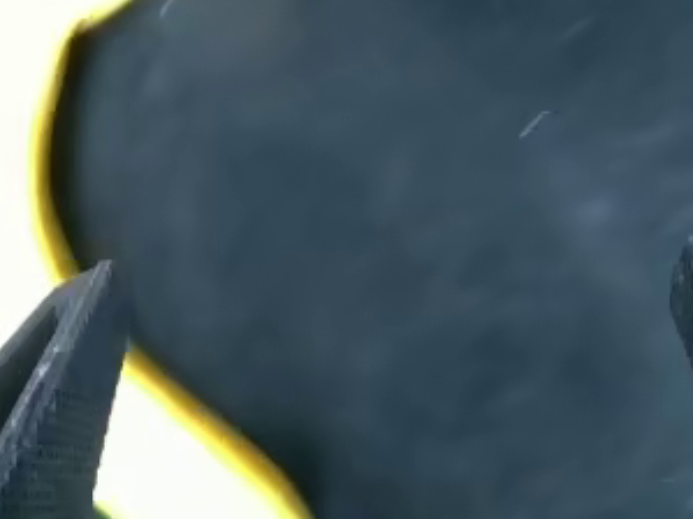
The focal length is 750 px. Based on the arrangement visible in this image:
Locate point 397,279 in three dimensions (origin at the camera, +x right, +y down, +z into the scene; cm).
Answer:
(1.5, 0.6, 22.2)

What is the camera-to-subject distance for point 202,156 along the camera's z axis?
0.673 feet

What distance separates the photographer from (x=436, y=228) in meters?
0.22

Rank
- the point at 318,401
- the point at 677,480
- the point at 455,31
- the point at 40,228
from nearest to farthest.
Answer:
the point at 40,228, the point at 455,31, the point at 318,401, the point at 677,480

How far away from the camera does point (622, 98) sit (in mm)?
216

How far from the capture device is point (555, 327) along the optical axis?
23.3cm

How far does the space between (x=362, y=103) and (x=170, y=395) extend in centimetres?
9.7

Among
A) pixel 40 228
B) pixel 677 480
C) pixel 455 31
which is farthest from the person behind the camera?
pixel 677 480

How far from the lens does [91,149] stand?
0.20m

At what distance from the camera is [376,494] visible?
0.791ft

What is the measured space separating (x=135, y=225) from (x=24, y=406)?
12.7 cm

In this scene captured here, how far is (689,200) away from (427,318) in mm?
86

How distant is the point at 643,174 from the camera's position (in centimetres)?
22.3

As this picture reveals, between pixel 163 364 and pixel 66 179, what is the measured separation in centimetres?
5.9

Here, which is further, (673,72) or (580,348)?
(580,348)

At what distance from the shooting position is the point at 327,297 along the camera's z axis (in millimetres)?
221

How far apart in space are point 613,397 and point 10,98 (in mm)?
196

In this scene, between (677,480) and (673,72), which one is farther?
(677,480)

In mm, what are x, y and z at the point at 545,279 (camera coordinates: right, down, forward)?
(61, 6, 228)

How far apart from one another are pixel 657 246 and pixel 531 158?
0.165ft

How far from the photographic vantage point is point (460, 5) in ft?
0.67

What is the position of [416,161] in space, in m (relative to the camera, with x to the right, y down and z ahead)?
(0.020, -0.027, 0.213)
